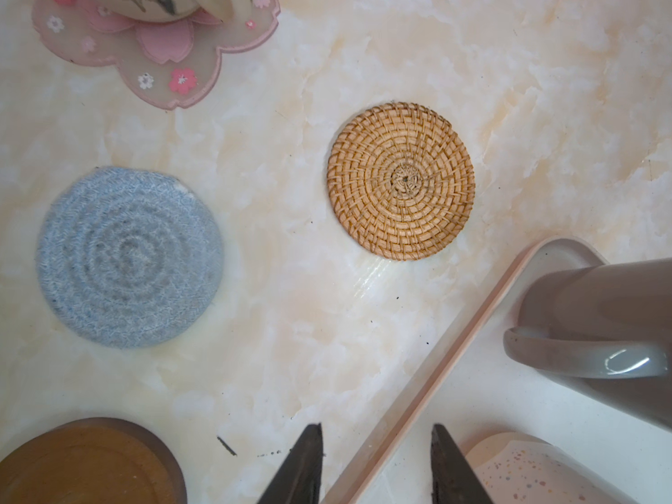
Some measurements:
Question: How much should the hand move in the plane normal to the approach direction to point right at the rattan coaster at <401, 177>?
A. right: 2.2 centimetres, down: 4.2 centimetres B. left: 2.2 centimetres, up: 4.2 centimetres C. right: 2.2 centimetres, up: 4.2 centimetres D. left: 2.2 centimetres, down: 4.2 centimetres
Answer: C

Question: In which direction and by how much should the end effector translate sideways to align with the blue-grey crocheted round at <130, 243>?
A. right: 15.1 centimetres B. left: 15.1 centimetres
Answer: B

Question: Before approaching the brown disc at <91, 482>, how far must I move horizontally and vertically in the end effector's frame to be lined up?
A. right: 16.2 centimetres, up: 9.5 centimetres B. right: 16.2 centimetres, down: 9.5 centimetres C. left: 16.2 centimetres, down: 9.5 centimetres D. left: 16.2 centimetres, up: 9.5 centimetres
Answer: C

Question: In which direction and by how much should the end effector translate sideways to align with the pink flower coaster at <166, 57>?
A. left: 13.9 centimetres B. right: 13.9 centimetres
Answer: A

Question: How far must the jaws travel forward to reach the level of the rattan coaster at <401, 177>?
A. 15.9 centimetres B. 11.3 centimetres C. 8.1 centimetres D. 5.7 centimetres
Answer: A

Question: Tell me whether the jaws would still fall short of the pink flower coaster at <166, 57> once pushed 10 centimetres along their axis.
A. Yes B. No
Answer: A

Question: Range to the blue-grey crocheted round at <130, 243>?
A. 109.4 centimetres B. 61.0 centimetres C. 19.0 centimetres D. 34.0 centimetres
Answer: C

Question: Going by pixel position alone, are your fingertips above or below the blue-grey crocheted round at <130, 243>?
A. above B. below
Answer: B

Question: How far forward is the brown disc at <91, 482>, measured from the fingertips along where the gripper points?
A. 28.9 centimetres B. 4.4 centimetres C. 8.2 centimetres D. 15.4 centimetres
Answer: B

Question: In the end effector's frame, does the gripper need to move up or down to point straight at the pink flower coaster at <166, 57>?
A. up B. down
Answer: A

